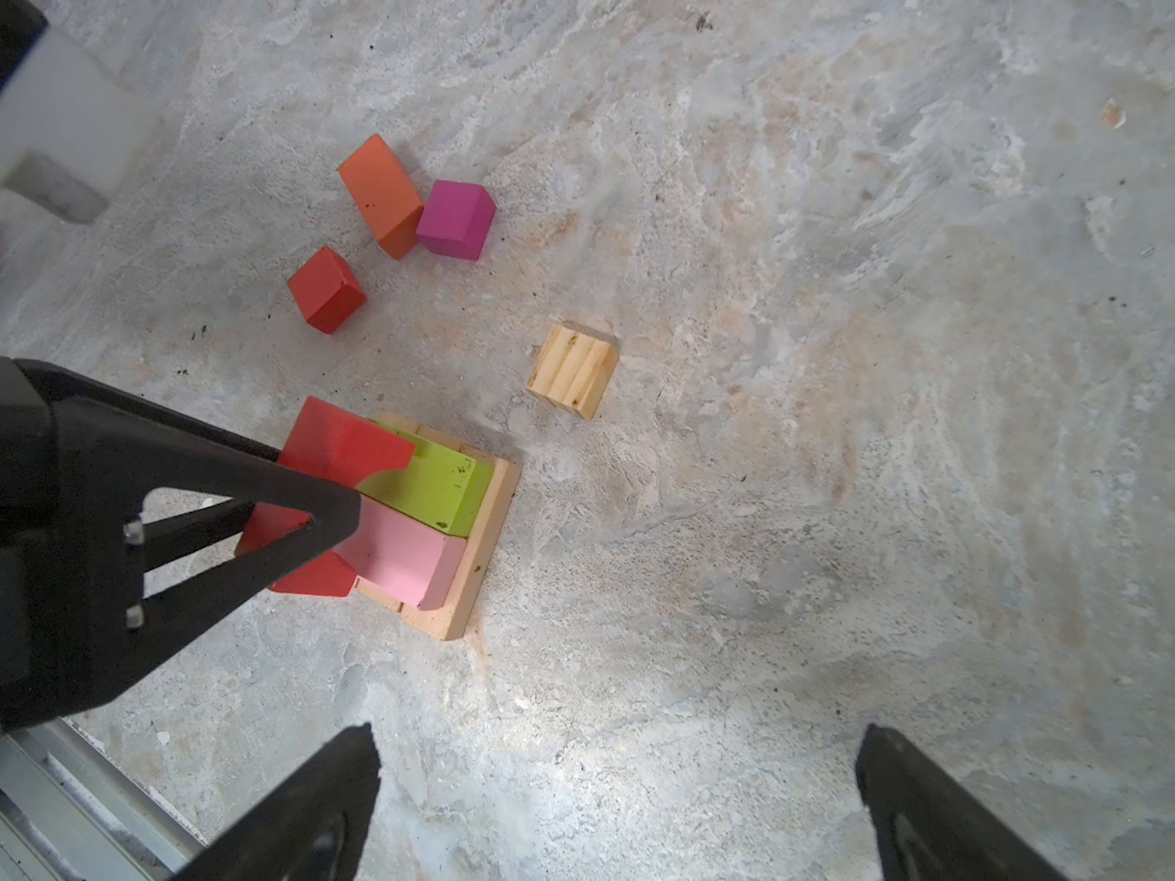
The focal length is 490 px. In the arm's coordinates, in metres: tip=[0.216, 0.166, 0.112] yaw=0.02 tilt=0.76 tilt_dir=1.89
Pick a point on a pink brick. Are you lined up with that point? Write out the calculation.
Pink brick: pixel (402, 555)
Where the gripper would land if it went straight down: (682, 684)
Gap right in the picture: about -0.106 m
Gap up in the picture: about 0.047 m
Picture right, in the arm's axes = (cos(yaw), sin(yaw)) = (cos(0.02), sin(0.02)) = (1.000, 0.020)
Picture up, in the arm's axes = (-sin(yaw), cos(yaw)) = (-0.020, 1.000)
Move = gap right * picture right + gap up * picture up = -0.106 * (1.000, 0.020) + 0.047 * (-0.020, 1.000) = (-0.107, 0.045) m
New position = tip + move = (0.216, 0.166) + (-0.107, 0.045) = (0.109, 0.211) m
Length of the move = sqrt((-0.107)^2 + 0.045^2) = 0.116 m
Lined up (within 0.02 m)? 0.116 >= 0.02, so no
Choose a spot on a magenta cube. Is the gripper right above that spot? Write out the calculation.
Magenta cube: pixel (460, 209)
Where the gripper would land if it went straight down: (682, 684)
Gap right in the picture: about -0.098 m
Gap up in the picture: about 0.207 m
Picture right, in the arm's axes = (cos(yaw), sin(yaw)) = (cos(0.02), sin(0.02)) = (1.000, 0.020)
Picture up, in the arm's axes = (-sin(yaw), cos(yaw)) = (-0.020, 1.000)
Move = gap right * picture right + gap up * picture up = -0.098 * (1.000, 0.020) + 0.207 * (-0.020, 1.000) = (-0.102, 0.205) m
New position = tip + move = (0.216, 0.166) + (-0.102, 0.205) = (0.114, 0.371) m
Length of the move = sqrt((-0.102)^2 + 0.205^2) = 0.229 m
Lined up (within 0.02 m)? 0.229 >= 0.02, so no
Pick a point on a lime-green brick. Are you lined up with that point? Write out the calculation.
Lime-green brick: pixel (436, 490)
Where the gripper would land if it went straight down: (682, 684)
Gap right in the picture: about -0.093 m
Gap up in the picture: about 0.071 m
Picture right, in the arm's axes = (cos(yaw), sin(yaw)) = (cos(0.02), sin(0.02)) = (1.000, 0.020)
Picture up, in the arm's axes = (-sin(yaw), cos(yaw)) = (-0.020, 1.000)
Move = gap right * picture right + gap up * picture up = -0.093 * (1.000, 0.020) + 0.071 * (-0.020, 1.000) = (-0.094, 0.069) m
New position = tip + move = (0.216, 0.166) + (-0.094, 0.069) = (0.122, 0.235) m
Length of the move = sqrt((-0.094)^2 + 0.069^2) = 0.117 m
Lined up (within 0.02 m)? 0.117 >= 0.02, so no
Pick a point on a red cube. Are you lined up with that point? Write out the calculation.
Red cube: pixel (328, 295)
Where the gripper would land if it went straight down: (682, 684)
Gap right in the picture: about -0.174 m
Gap up in the picture: about 0.177 m
Picture right, in the arm's axes = (cos(yaw), sin(yaw)) = (cos(0.02), sin(0.02)) = (1.000, 0.020)
Picture up, in the arm's axes = (-sin(yaw), cos(yaw)) = (-0.020, 1.000)
Move = gap right * picture right + gap up * picture up = -0.174 * (1.000, 0.020) + 0.177 * (-0.020, 1.000) = (-0.178, 0.174) m
New position = tip + move = (0.216, 0.166) + (-0.178, 0.174) = (0.038, 0.340) m
Length of the move = sqrt((-0.178)^2 + 0.174^2) = 0.249 m
Lined up (within 0.02 m)? 0.249 >= 0.02, so no
